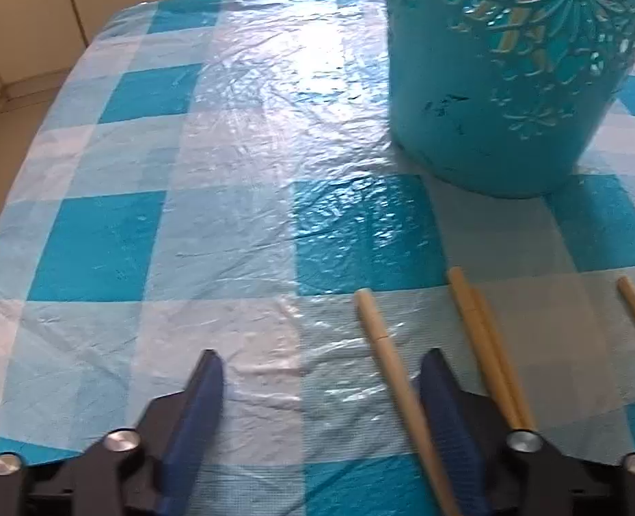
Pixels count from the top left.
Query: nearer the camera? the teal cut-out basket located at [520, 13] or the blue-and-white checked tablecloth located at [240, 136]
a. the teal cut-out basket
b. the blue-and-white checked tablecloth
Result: a
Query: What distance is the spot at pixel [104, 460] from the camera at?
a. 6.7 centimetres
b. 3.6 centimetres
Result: a
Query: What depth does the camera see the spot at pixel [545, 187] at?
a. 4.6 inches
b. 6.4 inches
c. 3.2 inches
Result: b
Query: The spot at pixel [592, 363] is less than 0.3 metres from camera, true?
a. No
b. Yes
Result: b
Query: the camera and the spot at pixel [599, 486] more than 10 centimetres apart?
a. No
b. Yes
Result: a
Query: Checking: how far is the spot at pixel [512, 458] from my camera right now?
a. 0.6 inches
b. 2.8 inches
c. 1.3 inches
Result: b
